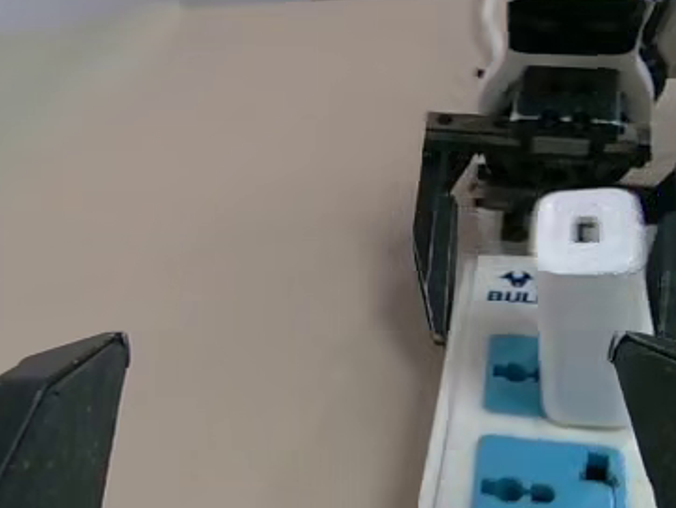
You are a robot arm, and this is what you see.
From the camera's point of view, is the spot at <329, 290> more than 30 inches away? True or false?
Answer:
False.
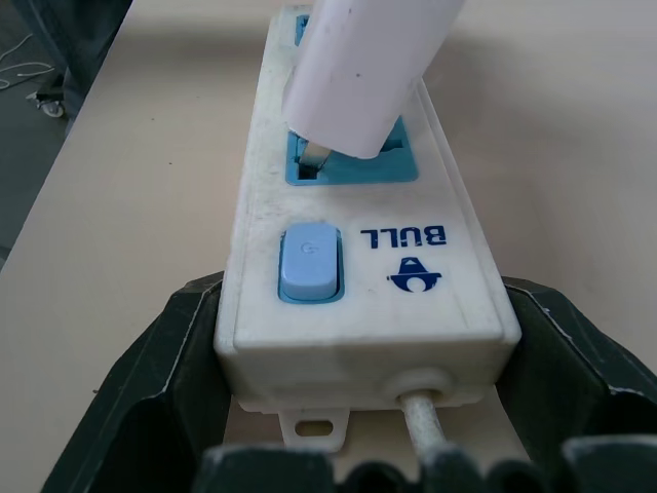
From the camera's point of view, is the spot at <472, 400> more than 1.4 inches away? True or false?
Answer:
True.
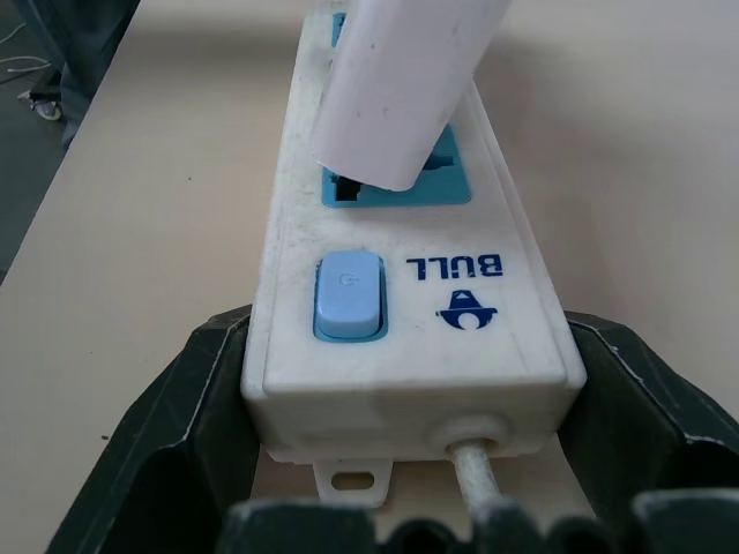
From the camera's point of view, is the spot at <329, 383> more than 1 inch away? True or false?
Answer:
True.
